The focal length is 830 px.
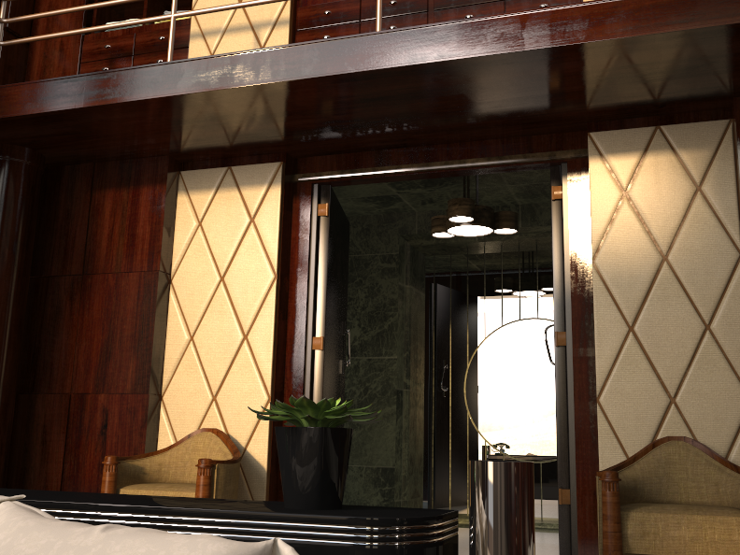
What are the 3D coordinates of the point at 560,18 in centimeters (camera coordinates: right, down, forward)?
(70, -95, 301)

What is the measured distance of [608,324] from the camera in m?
3.47

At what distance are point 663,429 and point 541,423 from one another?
2.07 meters

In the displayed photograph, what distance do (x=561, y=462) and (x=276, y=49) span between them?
2135 mm

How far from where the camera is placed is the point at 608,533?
284 cm

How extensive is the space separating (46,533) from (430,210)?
4422 mm

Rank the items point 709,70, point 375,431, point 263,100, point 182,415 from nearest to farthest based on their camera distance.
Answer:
point 709,70 < point 263,100 < point 182,415 < point 375,431

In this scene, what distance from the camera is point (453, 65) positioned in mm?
3172

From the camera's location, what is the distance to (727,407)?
10.7ft

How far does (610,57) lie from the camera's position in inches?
121

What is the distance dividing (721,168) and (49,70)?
3720 millimetres

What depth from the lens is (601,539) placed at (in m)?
2.90

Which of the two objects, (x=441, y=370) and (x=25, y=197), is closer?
(x=25, y=197)

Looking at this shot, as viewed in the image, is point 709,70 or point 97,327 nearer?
point 709,70

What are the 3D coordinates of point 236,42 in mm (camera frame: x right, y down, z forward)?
(-708, -1250, 4388)

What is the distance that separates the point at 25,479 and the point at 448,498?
261 cm

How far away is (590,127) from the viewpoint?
3.69 meters

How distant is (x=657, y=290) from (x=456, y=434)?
241cm

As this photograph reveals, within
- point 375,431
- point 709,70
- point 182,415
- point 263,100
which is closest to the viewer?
point 709,70

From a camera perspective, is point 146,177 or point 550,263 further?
point 550,263

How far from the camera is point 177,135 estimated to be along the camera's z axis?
4.00 metres

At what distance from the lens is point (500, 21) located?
3089 mm

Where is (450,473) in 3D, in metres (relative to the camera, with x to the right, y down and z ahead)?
(0.53, 1.29, 5.50)
